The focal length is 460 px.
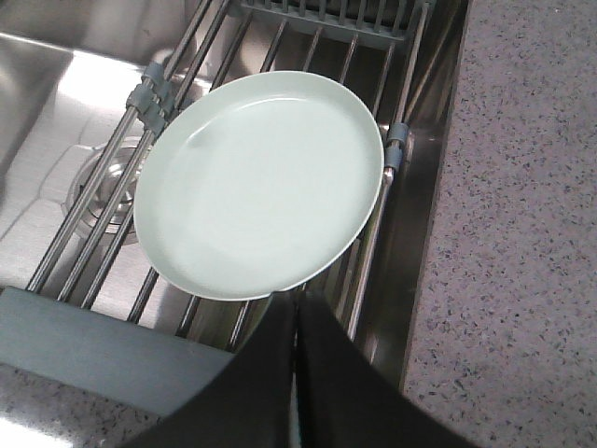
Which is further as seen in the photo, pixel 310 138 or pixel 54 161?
pixel 54 161

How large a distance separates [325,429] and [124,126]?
30.0cm

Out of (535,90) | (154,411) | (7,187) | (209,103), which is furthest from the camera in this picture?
(7,187)

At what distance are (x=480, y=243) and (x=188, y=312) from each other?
8.22 inches

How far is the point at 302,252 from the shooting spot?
307 mm

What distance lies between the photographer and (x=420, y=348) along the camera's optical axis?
0.25m

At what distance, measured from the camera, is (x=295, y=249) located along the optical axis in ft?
1.02

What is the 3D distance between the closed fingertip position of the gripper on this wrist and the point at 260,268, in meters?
0.19

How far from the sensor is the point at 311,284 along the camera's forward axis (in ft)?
1.01

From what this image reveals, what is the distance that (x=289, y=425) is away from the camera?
0.06 meters

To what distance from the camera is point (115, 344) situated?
9.06 inches

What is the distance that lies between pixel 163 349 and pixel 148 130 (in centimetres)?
17.9

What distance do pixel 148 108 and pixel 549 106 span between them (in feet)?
0.92

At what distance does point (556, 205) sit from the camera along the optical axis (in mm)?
285

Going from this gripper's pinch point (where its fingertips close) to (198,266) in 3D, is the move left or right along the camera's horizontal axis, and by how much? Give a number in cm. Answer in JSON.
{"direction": "left", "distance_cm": 7.1}

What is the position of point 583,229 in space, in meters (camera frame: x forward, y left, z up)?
(0.278, -0.170, -0.011)

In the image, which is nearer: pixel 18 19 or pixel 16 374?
pixel 16 374

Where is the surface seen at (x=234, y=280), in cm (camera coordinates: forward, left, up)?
(30.8, 4.3, -4.7)

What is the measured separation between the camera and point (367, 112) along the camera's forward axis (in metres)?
0.33

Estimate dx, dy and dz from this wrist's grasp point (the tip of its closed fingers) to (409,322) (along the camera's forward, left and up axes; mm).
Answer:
(137, -61, -33)

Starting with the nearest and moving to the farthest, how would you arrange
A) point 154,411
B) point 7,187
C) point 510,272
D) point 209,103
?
point 154,411 < point 510,272 < point 209,103 < point 7,187

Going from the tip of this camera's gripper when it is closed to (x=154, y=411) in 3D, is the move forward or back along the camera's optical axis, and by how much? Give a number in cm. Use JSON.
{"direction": "forward", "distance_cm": 9.9}

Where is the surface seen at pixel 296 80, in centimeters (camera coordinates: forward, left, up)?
(35.8, 0.2, 10.1)

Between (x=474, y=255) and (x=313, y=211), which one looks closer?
(x=474, y=255)

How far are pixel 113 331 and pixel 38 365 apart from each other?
3.8 cm

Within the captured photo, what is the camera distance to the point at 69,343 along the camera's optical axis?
0.23 m

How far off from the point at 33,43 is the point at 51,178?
0.20m
